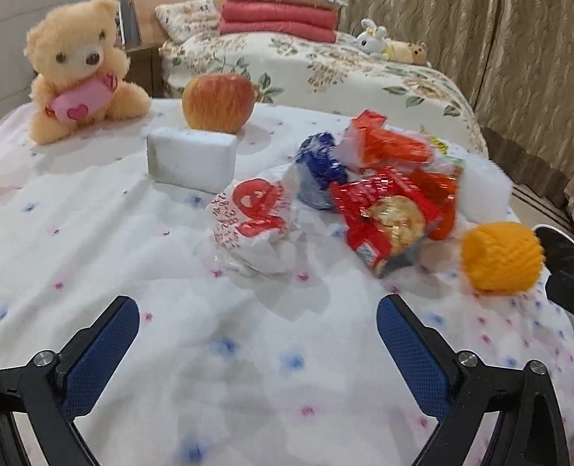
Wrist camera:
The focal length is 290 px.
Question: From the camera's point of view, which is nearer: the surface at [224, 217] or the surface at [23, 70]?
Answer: surface at [224, 217]

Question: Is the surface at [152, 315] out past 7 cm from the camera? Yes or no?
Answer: Yes

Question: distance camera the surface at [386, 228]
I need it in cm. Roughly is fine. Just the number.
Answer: 20

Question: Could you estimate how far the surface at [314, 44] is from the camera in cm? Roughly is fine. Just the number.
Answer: 105

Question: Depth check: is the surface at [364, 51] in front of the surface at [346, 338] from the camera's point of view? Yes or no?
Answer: No

